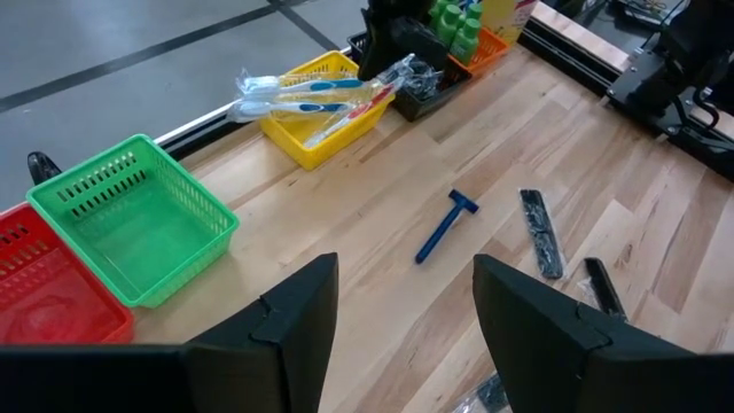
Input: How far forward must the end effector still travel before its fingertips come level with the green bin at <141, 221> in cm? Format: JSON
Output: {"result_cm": 25.8}
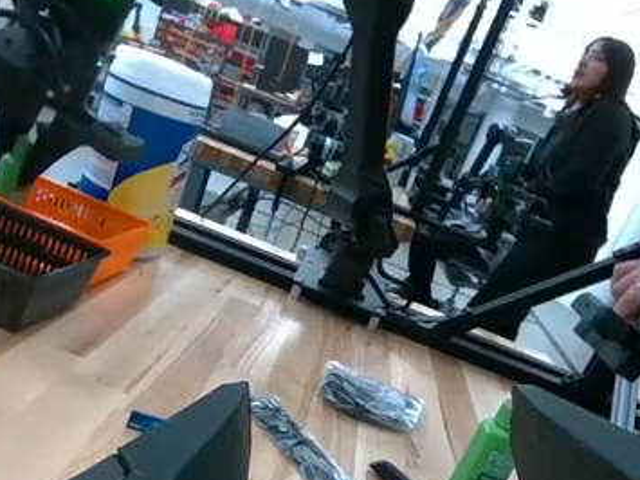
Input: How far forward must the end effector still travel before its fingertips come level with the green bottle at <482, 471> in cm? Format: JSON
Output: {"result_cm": 26.0}
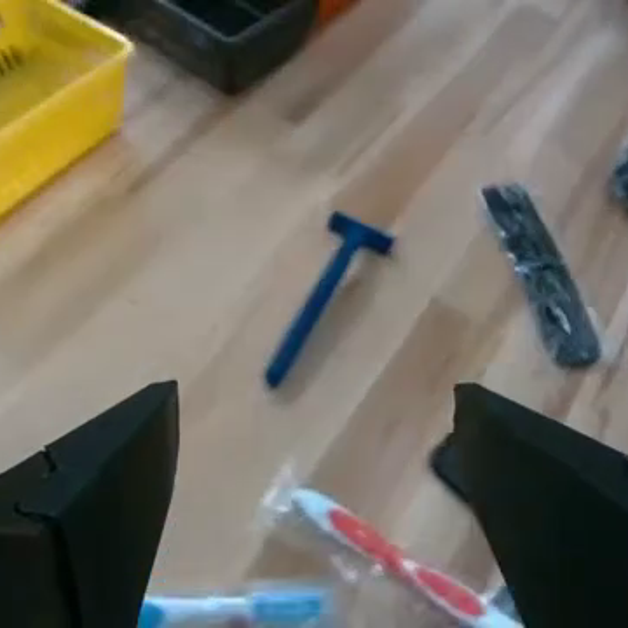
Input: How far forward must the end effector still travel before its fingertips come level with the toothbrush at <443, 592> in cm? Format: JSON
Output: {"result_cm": 8.2}
